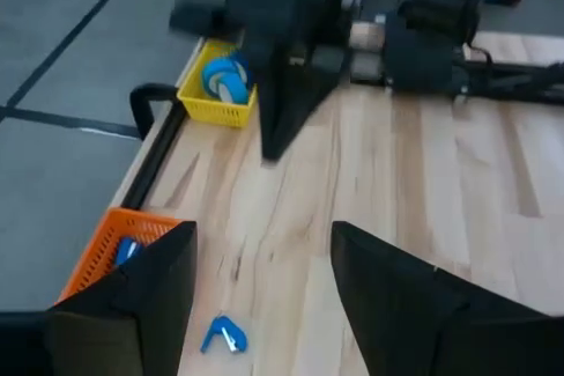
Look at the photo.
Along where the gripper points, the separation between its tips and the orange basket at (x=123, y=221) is 29.7 centimetres.
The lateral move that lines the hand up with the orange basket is 14.0 centimetres left.
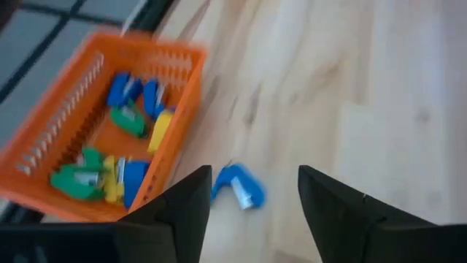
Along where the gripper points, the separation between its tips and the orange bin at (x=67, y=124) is 9.7 centimetres.
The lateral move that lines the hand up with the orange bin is 15.6 centimetres left.
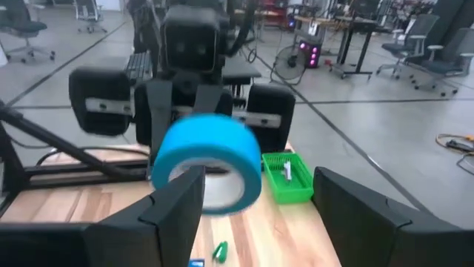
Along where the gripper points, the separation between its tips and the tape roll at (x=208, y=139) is 1.2 centimetres.
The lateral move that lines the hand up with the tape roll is 2.4 centimetres left.
